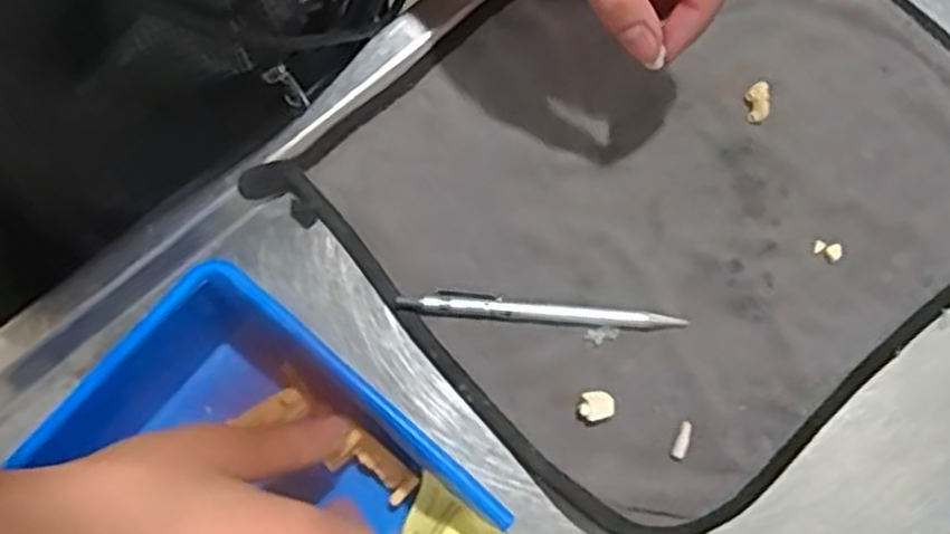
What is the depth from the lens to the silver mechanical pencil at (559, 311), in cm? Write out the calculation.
Edges: (395, 299), (689, 324)
Actual size across the line of sight: about 14.0 cm
Size in pixels = sqrt((689 - 395)^2 + (324 - 299)^2) = 295 px
Focal length: about 850 px
Distance from the camera = focal length * actual size / size in pixels = 850 * 14.0 / 295 = 40.3 cm
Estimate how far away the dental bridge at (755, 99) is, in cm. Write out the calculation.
Edges: (756, 82), (759, 123)
Actual size across the line of sight: about 2.1 cm
Size in pixels = sqrt((759 - 756)^2 + (123 - 82)^2) = 41 px
Distance from the camera = focal length * actual size / size in pixels = 850 * 2.1 / 41 = 43.5 cm
